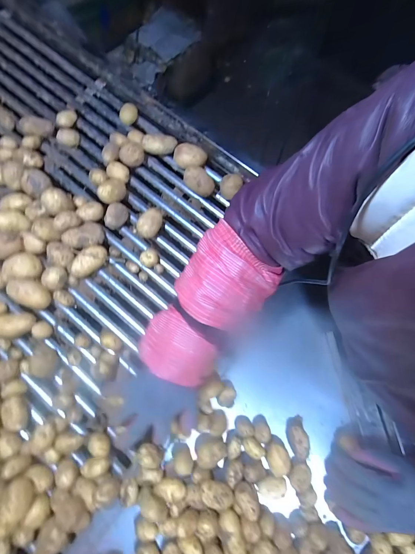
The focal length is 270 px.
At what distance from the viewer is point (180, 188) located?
0.571m

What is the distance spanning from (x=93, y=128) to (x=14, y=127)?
16.7cm

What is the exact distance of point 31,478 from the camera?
1.306 ft

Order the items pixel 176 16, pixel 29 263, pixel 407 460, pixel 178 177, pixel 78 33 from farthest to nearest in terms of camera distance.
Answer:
1. pixel 176 16
2. pixel 78 33
3. pixel 178 177
4. pixel 29 263
5. pixel 407 460

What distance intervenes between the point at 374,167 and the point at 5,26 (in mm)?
940

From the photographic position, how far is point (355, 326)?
42.6 centimetres

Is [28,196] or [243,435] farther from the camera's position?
[28,196]

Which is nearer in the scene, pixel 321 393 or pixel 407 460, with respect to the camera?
pixel 407 460

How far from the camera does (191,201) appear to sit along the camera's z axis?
0.562 metres

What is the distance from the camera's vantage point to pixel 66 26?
1001 millimetres

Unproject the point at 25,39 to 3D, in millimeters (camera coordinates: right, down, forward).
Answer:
(-437, -567, 638)

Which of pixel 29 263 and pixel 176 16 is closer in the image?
pixel 29 263

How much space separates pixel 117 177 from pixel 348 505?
2.224ft

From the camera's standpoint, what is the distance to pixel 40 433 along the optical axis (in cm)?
40.0

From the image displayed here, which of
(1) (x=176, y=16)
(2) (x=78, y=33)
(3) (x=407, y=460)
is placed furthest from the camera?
(1) (x=176, y=16)

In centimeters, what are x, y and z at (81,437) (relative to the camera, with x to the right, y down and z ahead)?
(-19.8, 25.2, 41.9)

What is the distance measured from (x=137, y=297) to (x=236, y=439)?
30.0 cm

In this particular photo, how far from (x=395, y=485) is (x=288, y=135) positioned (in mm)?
1719

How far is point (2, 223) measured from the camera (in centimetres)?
48.1

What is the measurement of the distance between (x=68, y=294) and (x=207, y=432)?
0.343 meters

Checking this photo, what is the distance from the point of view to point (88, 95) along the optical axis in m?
0.623

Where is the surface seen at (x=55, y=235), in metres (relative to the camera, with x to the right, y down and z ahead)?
(-0.278, -0.076, 0.489)

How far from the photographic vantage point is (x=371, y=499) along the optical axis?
1.212ft
